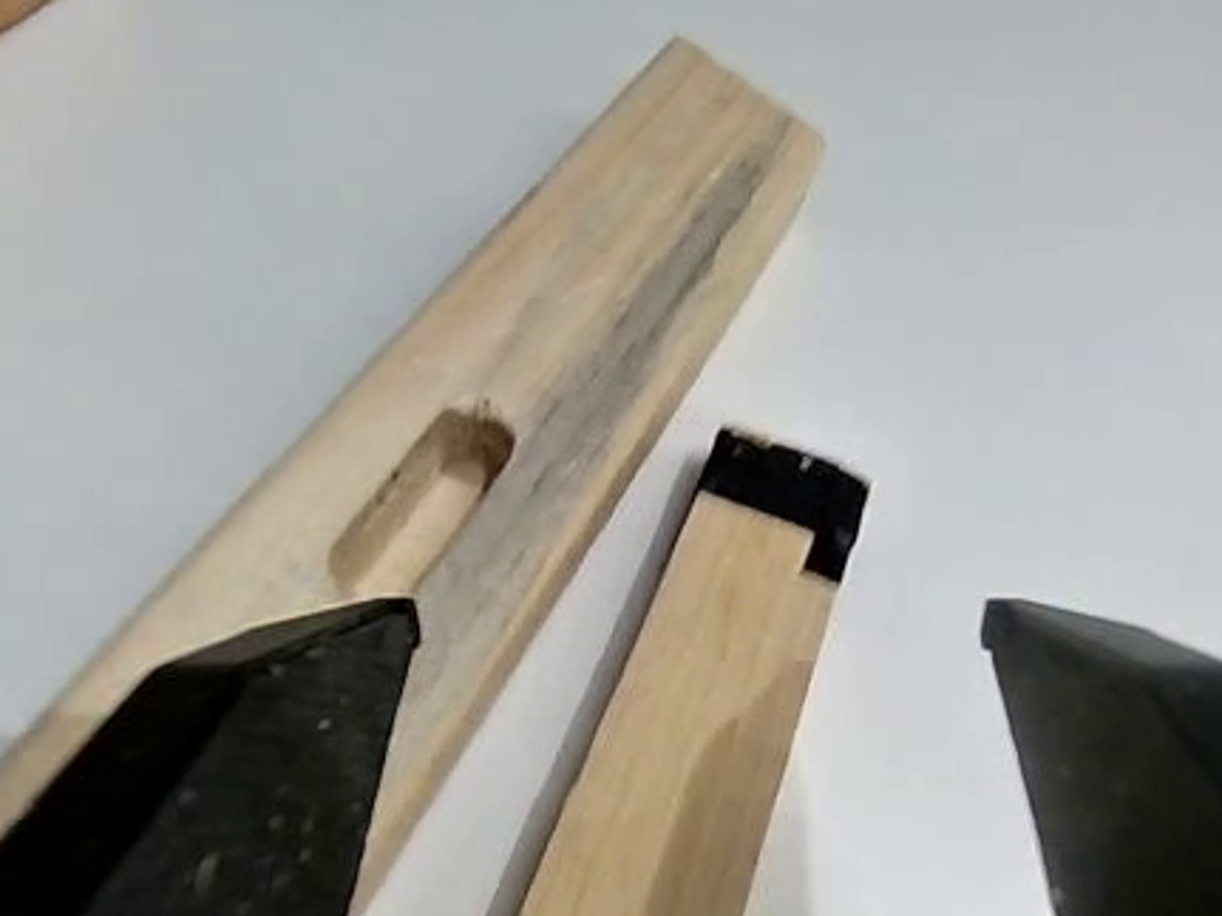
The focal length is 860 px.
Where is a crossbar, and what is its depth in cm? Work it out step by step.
Position in the image: (681, 806)
Opposite edges: (559, 812), (752, 880)
Apparent size = √((752 - 559)² + (880 - 812)²) = 205 px
Real size ≈ 2.6 cm
Depth = focal length × real size / apparent size = 860 × 2.6 / 205 = 10.9 cm
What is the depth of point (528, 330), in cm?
14.0
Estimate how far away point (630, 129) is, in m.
0.17
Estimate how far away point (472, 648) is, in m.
0.11
